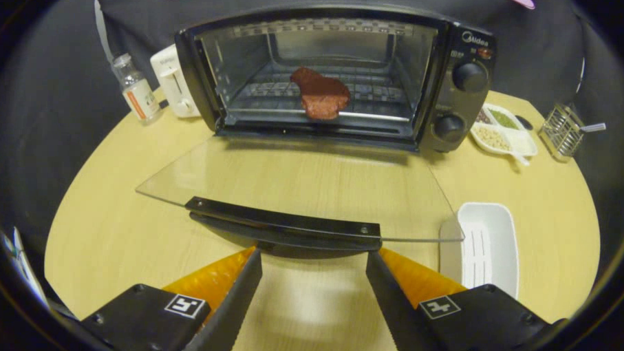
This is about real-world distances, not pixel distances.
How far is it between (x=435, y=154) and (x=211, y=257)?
31.5 centimetres

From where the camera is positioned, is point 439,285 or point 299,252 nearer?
point 439,285

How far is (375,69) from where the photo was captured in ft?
1.221

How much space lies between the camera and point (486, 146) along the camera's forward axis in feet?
0.866

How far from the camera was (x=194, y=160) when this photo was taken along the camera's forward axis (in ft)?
0.969

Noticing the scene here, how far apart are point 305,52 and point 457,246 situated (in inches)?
18.05

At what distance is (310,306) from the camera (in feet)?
0.520

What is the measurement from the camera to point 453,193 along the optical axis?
23.1 cm

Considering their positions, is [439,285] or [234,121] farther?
[234,121]

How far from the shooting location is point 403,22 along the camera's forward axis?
0.138 meters

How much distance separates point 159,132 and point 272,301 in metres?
0.408

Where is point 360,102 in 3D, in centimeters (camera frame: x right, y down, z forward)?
(6.9, -12.0, 29.7)

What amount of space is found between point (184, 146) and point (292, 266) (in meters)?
0.282

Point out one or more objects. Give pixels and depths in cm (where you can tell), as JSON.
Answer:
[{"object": "empty white dish", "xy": [486, 248], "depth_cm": 16.0}, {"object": "small clear bottle", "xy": [135, 88]}, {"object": "wooden table", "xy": [98, 203]}, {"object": "white appliance", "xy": [175, 81], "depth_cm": 29.1}, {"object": "glass door", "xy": [298, 179]}, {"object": "black toaster oven", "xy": [456, 62], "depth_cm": 14.8}]

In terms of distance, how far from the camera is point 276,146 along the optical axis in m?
0.306

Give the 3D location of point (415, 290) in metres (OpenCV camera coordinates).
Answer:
(0.050, 0.066, 0.086)

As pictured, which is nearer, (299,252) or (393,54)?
(299,252)

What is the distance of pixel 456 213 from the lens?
0.539 ft
